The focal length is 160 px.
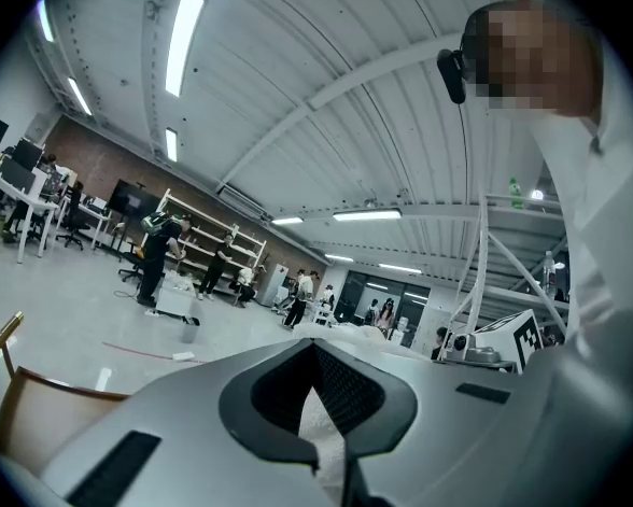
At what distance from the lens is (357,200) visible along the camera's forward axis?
2818 mm

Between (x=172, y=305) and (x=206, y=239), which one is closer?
(x=172, y=305)

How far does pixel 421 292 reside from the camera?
4.41 meters

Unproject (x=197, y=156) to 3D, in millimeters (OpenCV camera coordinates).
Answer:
(-2577, -2165, 2788)

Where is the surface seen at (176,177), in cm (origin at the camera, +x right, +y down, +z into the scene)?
(-372.2, -209.7, 329.6)

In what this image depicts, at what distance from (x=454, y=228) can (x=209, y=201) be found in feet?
18.85

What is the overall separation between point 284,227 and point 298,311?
9.367ft

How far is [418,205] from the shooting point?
2.24 m

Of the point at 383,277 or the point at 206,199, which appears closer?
the point at 206,199

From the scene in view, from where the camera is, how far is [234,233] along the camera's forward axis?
4.10 m

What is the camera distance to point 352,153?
1.90 m

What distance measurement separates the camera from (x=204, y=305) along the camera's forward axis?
2.79 meters

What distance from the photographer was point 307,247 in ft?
18.80

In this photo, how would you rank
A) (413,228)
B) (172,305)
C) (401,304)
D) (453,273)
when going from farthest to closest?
1. (401,304)
2. (453,273)
3. (413,228)
4. (172,305)

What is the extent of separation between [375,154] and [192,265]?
4.63 meters

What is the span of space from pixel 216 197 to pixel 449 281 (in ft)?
23.61

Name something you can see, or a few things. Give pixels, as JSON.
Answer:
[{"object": "cloth", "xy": [315, 427]}]

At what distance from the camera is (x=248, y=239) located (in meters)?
4.52
